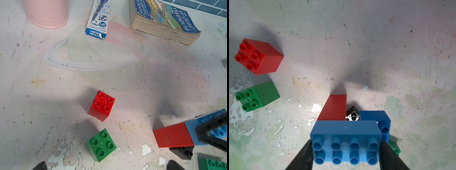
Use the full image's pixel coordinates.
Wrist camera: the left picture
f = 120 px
1. Compute the depth of the green square brick @ (101, 144) in camera coordinates. (Unit: centimetres) Return JSON.
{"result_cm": 17.2}
2. Give an estimate of the distance between the spot at (93, 122) and the green square brick @ (101, 144). (Unit: centimetres) Return JSON.
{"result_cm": 5.5}
3. The spot at (53, 160) and the spot at (37, 101): distance (centimetres)? Return JSON.
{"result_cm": 9.5}
4. Range to the spot at (16, 89) (centimetres)? Return JSON.
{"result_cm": 20.5}
5. Please compute the straight-line distance between the spot at (16, 89) and the spot at (13, 112). (Unit: centimetres) Return JSON.
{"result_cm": 3.7}
6. Compared to the spot at (16, 135), how much farther from the lens is the spot at (37, 101) (centimetres)? Return JSON.
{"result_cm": 2.9}
